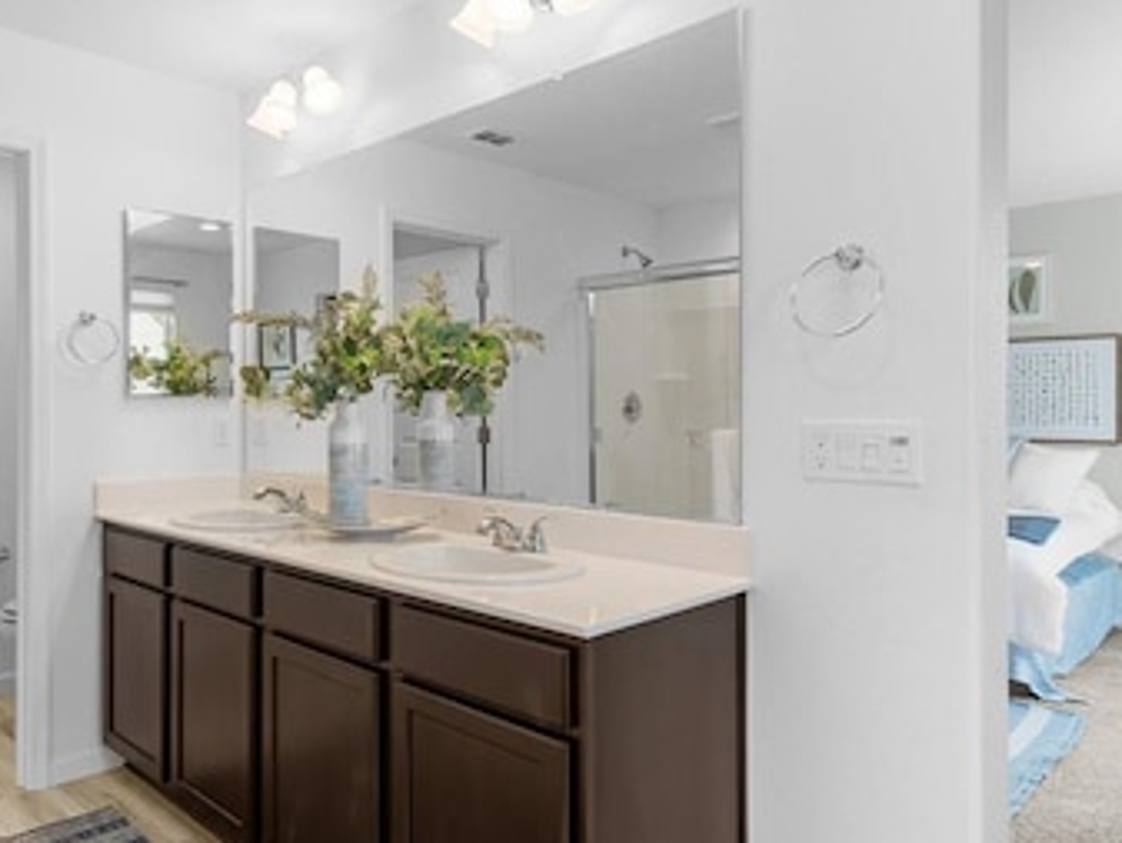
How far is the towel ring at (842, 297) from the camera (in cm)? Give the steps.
Edges: (788, 293), (884, 293)
True size ≈ 17.6 cm
Size in pixels = 884 - 788 = 96 px
Focal length ≈ 890 px
Depth = focal length * true size / size in pixels = 890 * 17.6 / 96 = 163.2 cm
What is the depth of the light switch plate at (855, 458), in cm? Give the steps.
Edges: (802, 454), (922, 454)
True size ≈ 21.7 cm
Size in pixels = 922 - 802 = 120 px
Depth = focal length * true size / size in pixels = 890 * 21.7 / 120 = 160.9 cm
